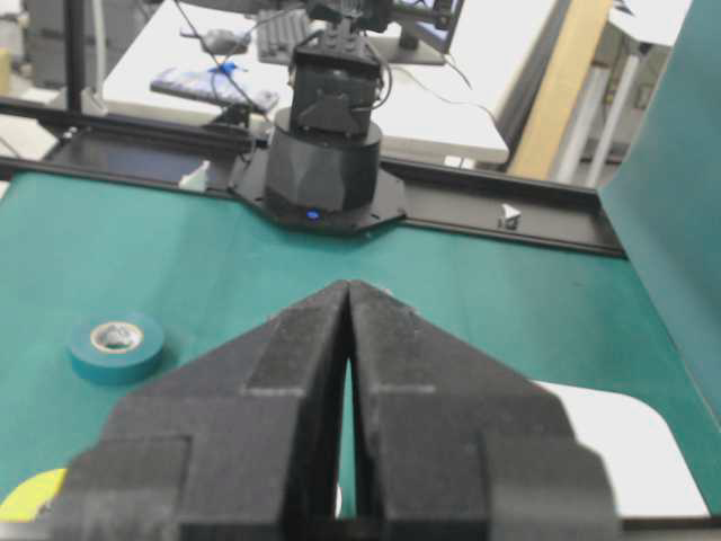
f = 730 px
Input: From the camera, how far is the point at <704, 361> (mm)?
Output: around 660 millimetres
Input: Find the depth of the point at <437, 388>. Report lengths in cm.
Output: around 9.1 centimetres
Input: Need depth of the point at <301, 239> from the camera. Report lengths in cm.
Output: around 78.0 centimetres
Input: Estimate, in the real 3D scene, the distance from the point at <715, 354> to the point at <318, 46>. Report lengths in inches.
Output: around 18.7 inches
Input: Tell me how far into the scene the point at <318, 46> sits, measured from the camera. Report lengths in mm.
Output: around 732 millimetres
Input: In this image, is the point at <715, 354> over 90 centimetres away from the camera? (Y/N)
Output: N
